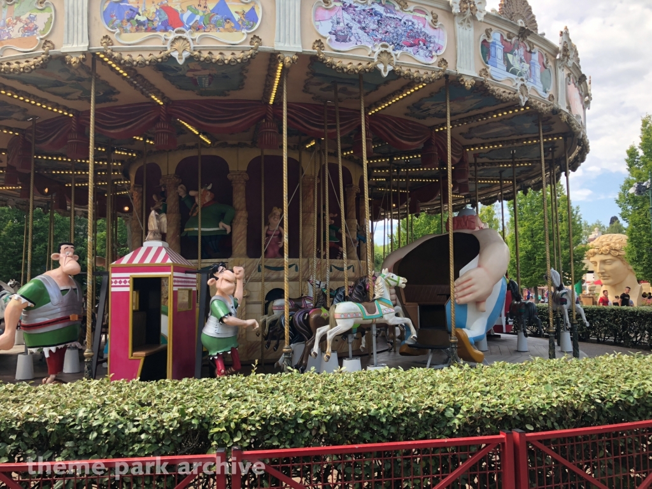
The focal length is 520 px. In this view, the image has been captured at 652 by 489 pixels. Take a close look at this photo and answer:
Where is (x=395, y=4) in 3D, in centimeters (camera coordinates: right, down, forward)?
(101, -348, 754)

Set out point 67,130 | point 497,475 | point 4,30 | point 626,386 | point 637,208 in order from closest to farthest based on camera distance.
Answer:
point 497,475
point 626,386
point 4,30
point 67,130
point 637,208

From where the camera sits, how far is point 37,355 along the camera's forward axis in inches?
444

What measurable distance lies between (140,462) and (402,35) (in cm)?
664

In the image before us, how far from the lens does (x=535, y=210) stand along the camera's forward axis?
30.4 m

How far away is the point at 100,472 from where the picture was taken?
10.2 ft

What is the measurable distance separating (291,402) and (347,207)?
9374mm

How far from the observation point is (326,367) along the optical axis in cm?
813

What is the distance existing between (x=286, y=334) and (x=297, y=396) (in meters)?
3.50

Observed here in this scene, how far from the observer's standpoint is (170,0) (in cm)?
692

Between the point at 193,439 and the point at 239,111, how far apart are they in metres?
7.11

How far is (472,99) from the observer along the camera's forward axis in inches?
374

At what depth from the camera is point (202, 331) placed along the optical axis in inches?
306

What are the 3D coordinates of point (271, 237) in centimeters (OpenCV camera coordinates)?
(-113, -15, 1077)

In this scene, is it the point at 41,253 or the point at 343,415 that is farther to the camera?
the point at 41,253

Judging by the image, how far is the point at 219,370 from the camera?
732 centimetres

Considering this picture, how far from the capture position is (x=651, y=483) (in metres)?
3.65

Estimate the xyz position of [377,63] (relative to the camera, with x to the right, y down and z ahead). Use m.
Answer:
(0.72, -2.53, 7.30)

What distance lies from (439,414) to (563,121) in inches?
324

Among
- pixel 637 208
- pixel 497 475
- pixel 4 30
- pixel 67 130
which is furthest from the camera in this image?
pixel 637 208

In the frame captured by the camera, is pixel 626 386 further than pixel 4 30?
No

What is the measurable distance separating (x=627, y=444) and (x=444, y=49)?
6145 mm

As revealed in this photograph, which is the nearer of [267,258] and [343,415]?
[343,415]
